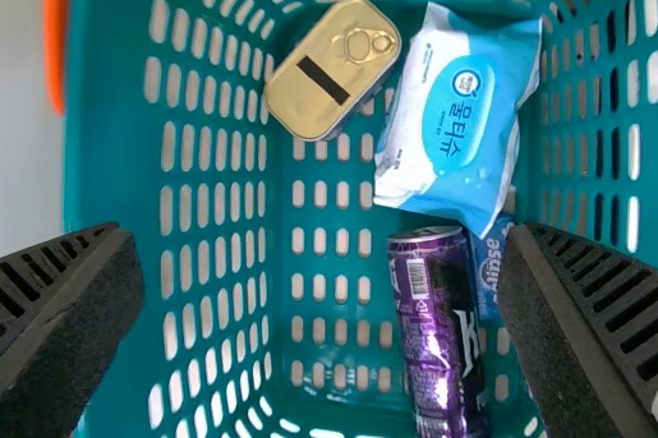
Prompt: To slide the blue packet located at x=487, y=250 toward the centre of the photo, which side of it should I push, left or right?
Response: Right.

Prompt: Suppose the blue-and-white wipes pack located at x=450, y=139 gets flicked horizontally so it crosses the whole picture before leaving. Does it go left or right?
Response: Left.

